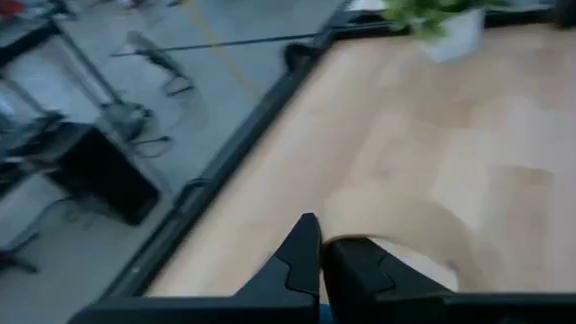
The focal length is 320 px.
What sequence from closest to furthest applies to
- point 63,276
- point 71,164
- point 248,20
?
1. point 71,164
2. point 63,276
3. point 248,20

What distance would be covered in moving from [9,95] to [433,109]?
2.853 metres

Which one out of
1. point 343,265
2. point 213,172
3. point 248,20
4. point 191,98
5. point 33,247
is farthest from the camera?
point 248,20

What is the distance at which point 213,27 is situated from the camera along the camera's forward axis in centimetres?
386.0

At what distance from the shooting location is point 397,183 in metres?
0.341

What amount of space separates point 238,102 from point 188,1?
139.82 inches

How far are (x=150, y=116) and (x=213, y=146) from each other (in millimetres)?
1004

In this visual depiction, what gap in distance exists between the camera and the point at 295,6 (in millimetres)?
3415

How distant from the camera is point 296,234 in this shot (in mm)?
88

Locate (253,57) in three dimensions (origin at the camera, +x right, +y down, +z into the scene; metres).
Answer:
(-0.311, -0.925, 2.881)

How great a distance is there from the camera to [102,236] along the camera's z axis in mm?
1854

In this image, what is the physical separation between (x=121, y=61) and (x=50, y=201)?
2.253 m

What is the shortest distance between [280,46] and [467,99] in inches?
104.53

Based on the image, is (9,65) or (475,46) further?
(9,65)

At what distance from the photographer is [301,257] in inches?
2.87

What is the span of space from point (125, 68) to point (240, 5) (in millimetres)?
1601

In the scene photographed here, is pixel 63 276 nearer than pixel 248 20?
Yes

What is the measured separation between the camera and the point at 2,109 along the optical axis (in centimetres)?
222.3

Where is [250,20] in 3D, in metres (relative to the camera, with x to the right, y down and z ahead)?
(-0.420, -1.558, 3.580)

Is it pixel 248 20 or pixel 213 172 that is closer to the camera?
pixel 213 172

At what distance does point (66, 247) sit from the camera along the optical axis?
74.96 inches

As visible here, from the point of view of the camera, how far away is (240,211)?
0.393 m

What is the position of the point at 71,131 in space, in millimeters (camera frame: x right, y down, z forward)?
(-1072, -150, 1582)
